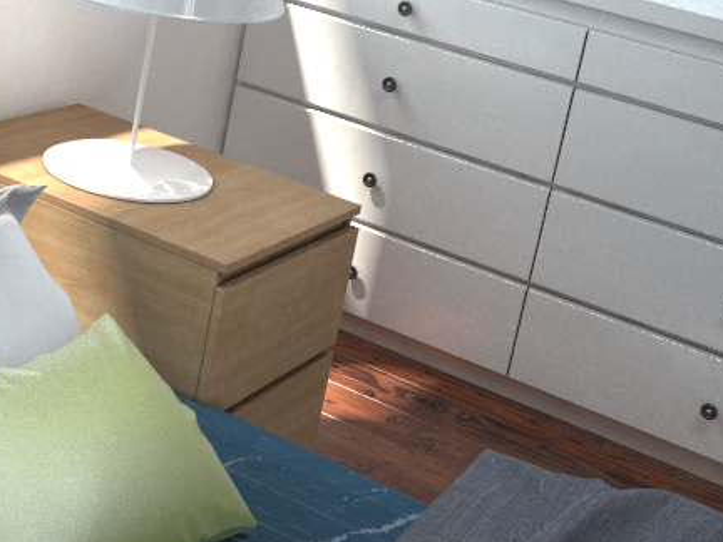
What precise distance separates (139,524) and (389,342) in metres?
1.64

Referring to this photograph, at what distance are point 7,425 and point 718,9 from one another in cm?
177

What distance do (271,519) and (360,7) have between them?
4.63 ft

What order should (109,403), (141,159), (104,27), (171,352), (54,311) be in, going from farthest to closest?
(104,27) → (141,159) → (171,352) → (54,311) → (109,403)

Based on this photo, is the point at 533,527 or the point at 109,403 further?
the point at 533,527

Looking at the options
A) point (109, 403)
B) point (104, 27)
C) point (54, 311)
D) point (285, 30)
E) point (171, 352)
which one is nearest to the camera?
point (109, 403)

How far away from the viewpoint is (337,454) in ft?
9.05

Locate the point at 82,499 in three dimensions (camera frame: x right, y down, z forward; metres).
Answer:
(-0.29, 0.24, 1.57)

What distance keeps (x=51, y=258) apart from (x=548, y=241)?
1.12m

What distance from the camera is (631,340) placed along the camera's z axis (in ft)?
9.66

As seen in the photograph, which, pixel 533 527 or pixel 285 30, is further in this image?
pixel 285 30

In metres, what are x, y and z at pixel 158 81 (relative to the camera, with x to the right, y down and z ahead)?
(-0.42, -0.38, 2.95)

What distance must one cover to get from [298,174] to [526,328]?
59 cm

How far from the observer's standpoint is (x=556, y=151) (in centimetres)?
292

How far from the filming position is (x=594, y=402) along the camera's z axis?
119 inches

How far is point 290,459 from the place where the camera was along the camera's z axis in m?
2.07

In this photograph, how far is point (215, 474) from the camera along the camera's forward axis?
5.81ft

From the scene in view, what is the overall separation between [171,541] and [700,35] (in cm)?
154

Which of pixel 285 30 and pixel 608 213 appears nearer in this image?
pixel 608 213

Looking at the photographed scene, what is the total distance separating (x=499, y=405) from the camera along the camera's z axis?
310 centimetres

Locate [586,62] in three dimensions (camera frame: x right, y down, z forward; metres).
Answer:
(0.44, -0.40, 2.84)

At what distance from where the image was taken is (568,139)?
2899 mm

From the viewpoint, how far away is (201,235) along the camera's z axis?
218cm
